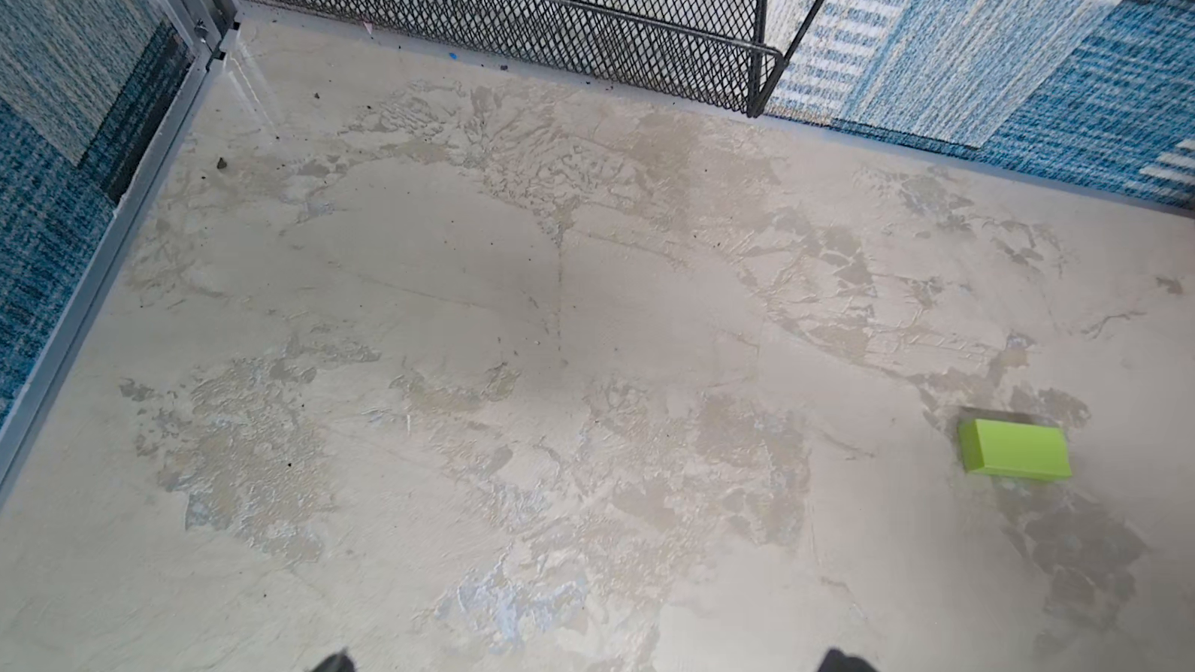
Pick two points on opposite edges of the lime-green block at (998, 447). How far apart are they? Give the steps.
Physical size: about 6.4 cm
Opposite edges: (960, 444), (1067, 455)
Apparent size = sqrt((1067 - 960)^2 + (455 - 444)^2) = 108 px
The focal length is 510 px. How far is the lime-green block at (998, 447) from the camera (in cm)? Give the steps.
Distance from the camera = focal length * physical size / apparent size = 510 * 6.4 / 108 = 30.2 cm
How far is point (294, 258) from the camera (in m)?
0.307
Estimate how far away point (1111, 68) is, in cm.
35.0
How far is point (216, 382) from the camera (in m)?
0.279
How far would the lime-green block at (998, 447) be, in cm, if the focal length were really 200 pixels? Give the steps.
Distance from the camera = focal length * physical size / apparent size = 200 * 6.4 / 108 = 11.9 cm
